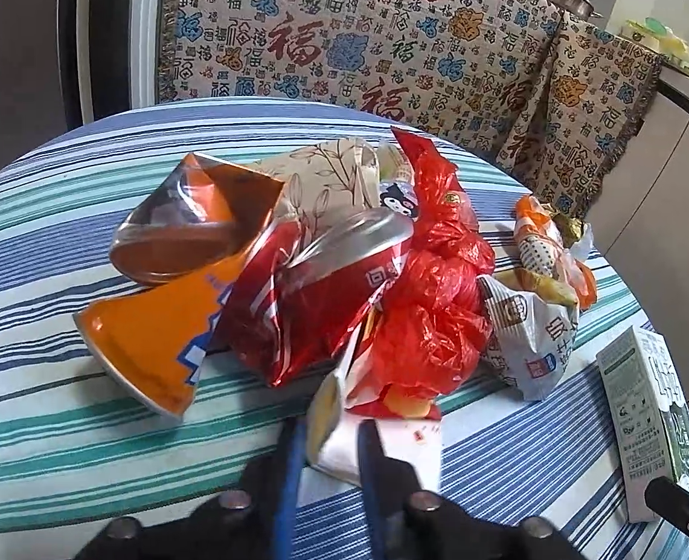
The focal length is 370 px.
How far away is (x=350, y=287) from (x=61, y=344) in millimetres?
144

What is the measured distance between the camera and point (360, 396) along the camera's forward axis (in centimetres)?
13.9

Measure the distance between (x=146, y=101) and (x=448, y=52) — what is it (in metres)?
0.714

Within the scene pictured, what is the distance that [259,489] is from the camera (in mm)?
76

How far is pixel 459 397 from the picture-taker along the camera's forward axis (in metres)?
0.179

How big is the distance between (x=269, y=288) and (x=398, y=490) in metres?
0.078

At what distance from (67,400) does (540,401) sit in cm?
25.0

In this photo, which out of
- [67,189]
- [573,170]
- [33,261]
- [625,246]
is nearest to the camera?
[33,261]

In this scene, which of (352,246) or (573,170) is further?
(573,170)

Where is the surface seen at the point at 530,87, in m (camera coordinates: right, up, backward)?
(0.522, 0.562, -0.852)

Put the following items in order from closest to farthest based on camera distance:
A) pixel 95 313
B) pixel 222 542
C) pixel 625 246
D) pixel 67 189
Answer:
pixel 222 542, pixel 95 313, pixel 67 189, pixel 625 246

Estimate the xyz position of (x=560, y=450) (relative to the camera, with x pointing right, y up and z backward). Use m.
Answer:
(0.126, -0.092, -0.169)

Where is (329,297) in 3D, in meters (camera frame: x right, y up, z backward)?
(-0.005, -0.006, -0.130)

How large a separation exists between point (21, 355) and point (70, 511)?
0.278 ft

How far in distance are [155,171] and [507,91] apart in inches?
38.30

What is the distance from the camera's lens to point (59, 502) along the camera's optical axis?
93mm

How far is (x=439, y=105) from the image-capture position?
2.907 feet

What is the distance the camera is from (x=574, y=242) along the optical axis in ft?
1.006

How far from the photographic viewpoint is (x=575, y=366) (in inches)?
8.69

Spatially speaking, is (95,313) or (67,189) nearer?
(95,313)

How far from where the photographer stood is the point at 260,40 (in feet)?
2.214

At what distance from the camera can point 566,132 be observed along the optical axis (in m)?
0.788

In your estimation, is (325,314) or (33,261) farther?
(33,261)
